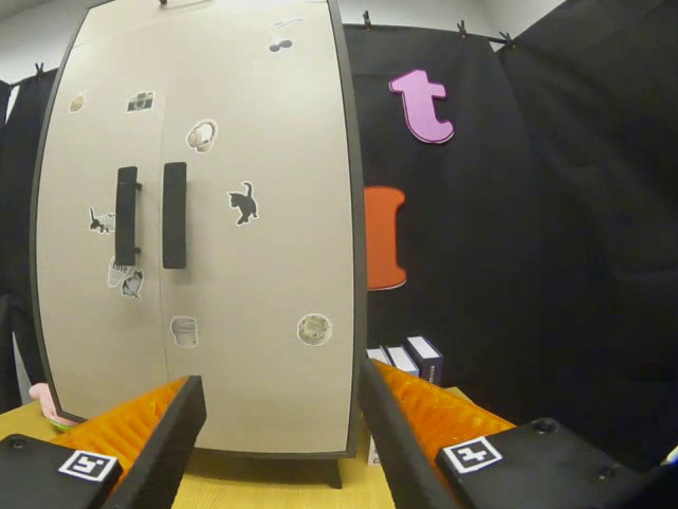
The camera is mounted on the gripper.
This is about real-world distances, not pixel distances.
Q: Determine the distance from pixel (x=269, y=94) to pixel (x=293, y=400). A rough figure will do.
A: Approximately 0.50 metres
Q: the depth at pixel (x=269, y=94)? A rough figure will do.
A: Approximately 0.43 metres
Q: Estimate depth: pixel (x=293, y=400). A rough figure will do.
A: Approximately 0.44 metres
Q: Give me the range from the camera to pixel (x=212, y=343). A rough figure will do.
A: Approximately 0.42 metres
